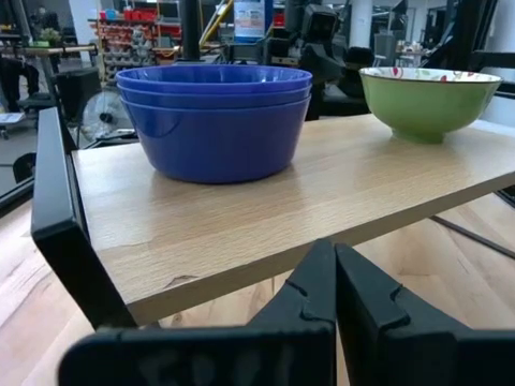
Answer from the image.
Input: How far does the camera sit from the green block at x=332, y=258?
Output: Not visible
Input: Looking through the gripper camera, what's the vertical distance between the gripper's aim line and the bowl at x=429, y=99?
Output: Up by 0.035 meters
